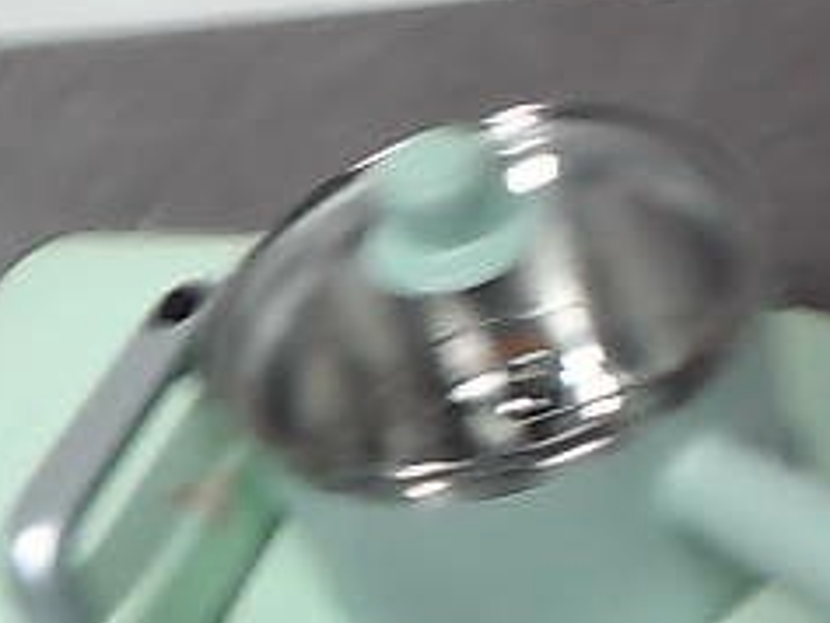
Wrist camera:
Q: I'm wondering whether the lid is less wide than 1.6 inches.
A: no
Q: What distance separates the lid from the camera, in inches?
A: roughly 17 inches
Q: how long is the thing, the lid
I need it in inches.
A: roughly 6 inches
